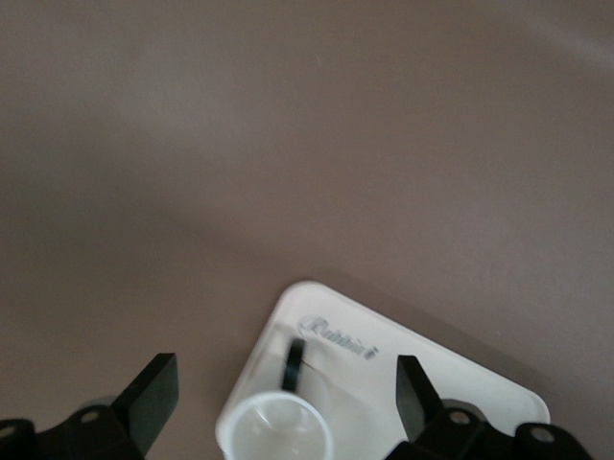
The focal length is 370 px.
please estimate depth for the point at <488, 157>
Depth: 378 mm.
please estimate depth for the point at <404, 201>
Depth: 387 mm.
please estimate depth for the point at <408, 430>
Depth: 131 mm.
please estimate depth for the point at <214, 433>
Depth: 417 mm.
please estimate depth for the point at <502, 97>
Depth: 373 mm.
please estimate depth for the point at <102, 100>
Depth: 402 mm.
